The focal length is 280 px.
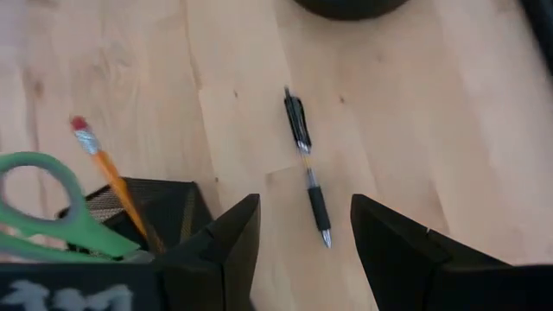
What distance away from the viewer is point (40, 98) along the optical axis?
1.007 feet

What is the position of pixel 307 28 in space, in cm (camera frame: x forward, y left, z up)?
(26.8, -2.9, 12.4)

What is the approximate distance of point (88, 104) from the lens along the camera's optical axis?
297 mm

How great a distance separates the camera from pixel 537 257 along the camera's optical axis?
0.709 ft

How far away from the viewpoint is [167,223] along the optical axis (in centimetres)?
20.1

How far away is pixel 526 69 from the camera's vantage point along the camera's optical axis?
0.233 m

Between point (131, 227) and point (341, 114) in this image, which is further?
point (341, 114)

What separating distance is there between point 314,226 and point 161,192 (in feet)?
0.429

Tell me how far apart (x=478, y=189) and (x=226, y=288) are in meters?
0.243

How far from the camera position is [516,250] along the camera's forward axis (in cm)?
21.9

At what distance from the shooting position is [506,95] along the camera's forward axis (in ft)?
0.764

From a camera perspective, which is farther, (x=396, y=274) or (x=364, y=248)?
(x=364, y=248)

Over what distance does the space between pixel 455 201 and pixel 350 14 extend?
0.187 meters

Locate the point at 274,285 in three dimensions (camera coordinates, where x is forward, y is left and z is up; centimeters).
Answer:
(24.4, 0.3, -11.3)

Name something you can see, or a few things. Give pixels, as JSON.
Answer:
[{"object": "red eraser", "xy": [79, 123]}]

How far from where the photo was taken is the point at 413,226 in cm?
7.6

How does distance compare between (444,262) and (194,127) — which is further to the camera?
(194,127)

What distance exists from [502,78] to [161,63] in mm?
319
